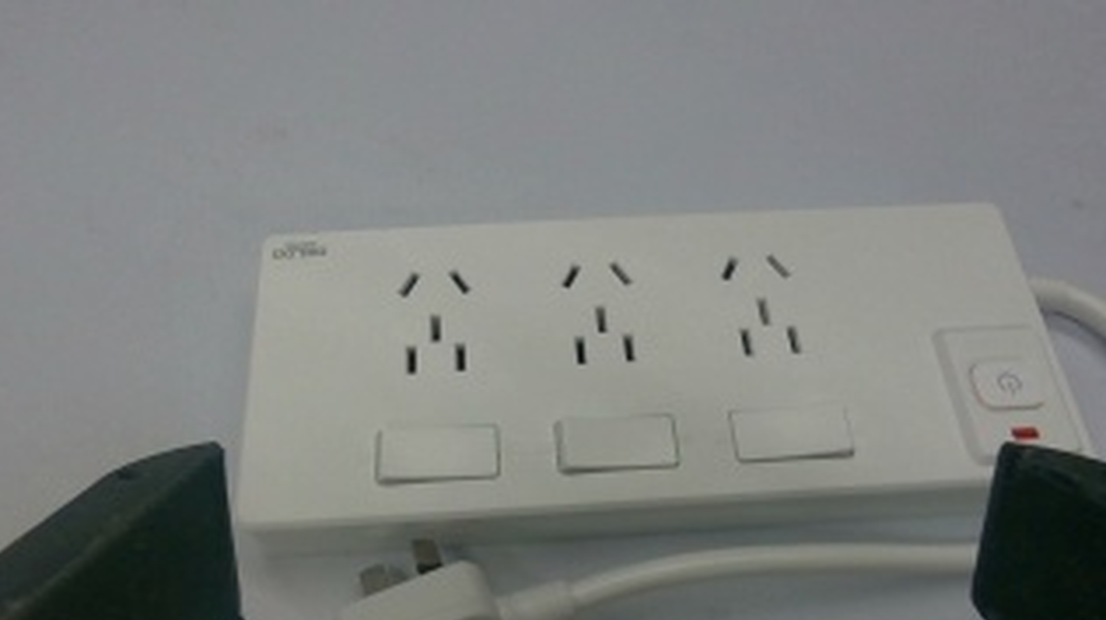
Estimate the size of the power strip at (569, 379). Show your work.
Real size ≈ 20.8 cm
Edges: (251, 395), (1051, 355)
Apparent size = √((1051 - 251)² + (395 - 355)²) = 801 px
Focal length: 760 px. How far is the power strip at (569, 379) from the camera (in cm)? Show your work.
Depth = focal length · real size / apparent size = 760 · 20.8 / 801 = 19.7 cm
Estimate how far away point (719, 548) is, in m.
0.201
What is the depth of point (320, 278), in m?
0.209
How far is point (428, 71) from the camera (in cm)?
27.5
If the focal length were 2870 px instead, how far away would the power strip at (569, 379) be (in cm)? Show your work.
Depth = focal length · real size / apparent size = 2870 · 20.8 / 801 = 74.5 cm
